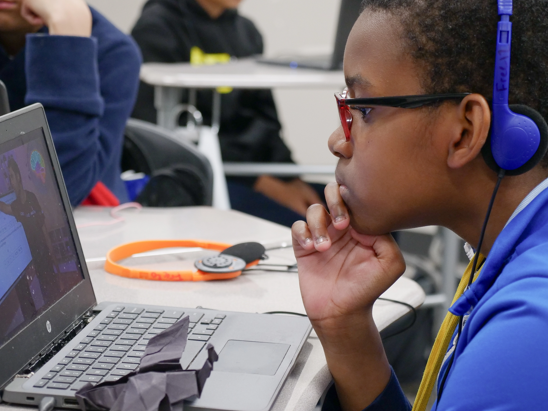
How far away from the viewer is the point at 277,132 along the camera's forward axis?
9.64 feet

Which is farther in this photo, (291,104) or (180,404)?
(291,104)

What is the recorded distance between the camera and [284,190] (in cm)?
274

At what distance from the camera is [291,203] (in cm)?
271

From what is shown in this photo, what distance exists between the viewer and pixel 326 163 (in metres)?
4.16

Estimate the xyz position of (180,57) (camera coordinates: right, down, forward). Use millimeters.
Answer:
(-349, -552, 2925)

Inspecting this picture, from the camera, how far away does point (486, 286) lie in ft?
2.41

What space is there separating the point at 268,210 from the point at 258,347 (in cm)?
170

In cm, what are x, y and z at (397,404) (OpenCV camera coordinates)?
(14, 23, 91)

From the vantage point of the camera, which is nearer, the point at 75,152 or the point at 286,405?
the point at 286,405

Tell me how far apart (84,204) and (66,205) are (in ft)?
2.15

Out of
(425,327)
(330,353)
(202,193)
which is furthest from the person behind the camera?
(425,327)

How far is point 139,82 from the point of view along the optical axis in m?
2.03

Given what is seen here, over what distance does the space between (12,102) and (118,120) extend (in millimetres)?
210

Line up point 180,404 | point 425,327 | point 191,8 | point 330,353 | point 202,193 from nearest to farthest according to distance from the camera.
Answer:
point 180,404
point 330,353
point 202,193
point 425,327
point 191,8

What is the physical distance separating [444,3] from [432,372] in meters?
0.42

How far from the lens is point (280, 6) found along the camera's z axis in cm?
397

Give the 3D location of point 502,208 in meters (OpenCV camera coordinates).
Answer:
(0.22, 0.00, 0.75)

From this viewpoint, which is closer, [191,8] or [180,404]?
[180,404]

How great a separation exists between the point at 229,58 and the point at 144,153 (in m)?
1.28

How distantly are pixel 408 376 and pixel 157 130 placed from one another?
3.24 feet

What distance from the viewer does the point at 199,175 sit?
5.74ft

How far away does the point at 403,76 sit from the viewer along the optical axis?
2.40 feet
